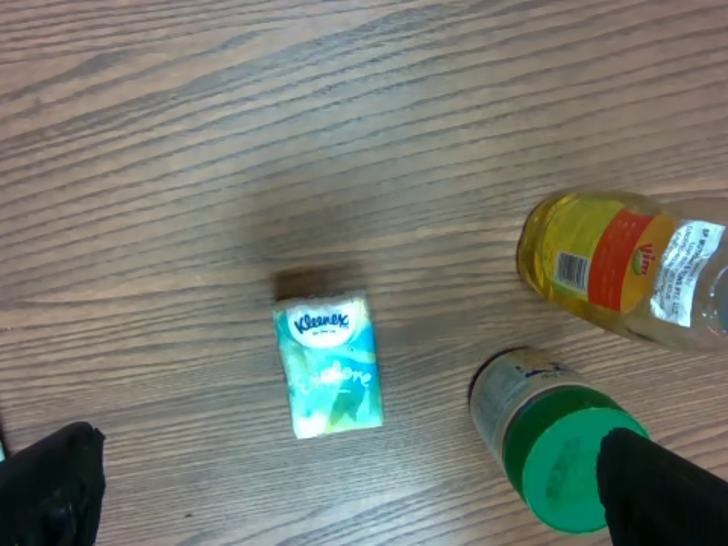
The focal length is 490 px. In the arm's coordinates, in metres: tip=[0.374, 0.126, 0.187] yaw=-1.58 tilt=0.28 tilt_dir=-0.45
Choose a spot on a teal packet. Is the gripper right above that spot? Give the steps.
Teal packet: at (325, 326)
Going straight down, the gripper lands at: (322, 273)
Error right in the image ≈ 0.000 m
Error up in the image ≈ -0.025 m
Image right, in the arm's axes = (cos(yaw), sin(yaw)) = (cos(-1.58), sin(-1.58)) = (-0.009, -1.000)
Image up, in the arm's axes = (-sin(yaw), cos(yaw)) = (1.000, -0.009)
Move = error right × image right + error up × image up = 0.000 × (-0.009, -1.000) + (-0.025) × (1.000, -0.009) = (-0.025, 0.000) m
Goal = tip + move = (0.374, 0.126) + (-0.025, 0.000) = (0.349, 0.126) m
Distance to move = √((-0.025)² + 0.000²) = 0.025 m
Lined up (within 0.02 m)? 0.025 ≥ 0.02, so no
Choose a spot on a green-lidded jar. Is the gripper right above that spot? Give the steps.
Green-lidded jar: at (543, 417)
Going straight down, the gripper lands at: (322, 273)
Error right in the image ≈ 0.100 m
Error up in the image ≈ -0.056 m
Image right, in the arm's axes = (cos(yaw), sin(yaw)) = (cos(-1.58), sin(-1.58)) = (-0.009, -1.000)
Image up, in the arm's axes = (-sin(yaw), cos(yaw)) = (1.000, -0.009)
Move = error right × image right + error up × image up = 0.100 × (-0.009, -1.000) + (-0.056) × (1.000, -0.009) = (-0.057, -0.099) m
Goal = tip + move = (0.374, 0.126) + (-0.057, -0.099) = (0.317, 0.027) m
Distance to move = √((-0.057)² + (-0.099)²) = 0.114 m
Lined up (within 0.02 m)? 0.114 ≥ 0.02, so no
